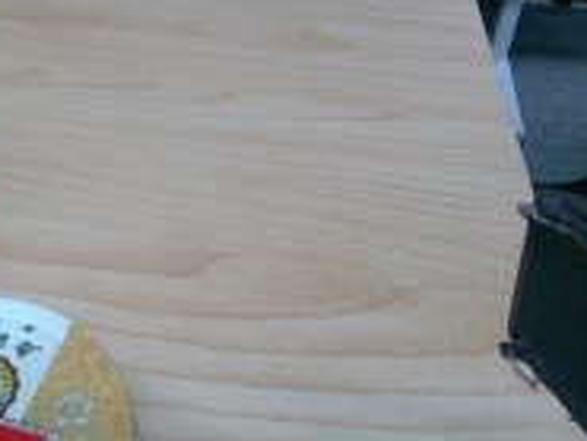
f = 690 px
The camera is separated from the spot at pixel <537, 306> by 10 cm.
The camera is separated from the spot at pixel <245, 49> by 31 cm.
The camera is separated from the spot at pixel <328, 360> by 17 cm.
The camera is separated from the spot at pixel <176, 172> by 22 cm.
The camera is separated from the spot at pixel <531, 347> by 10 cm.
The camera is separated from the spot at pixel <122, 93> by 26 cm.
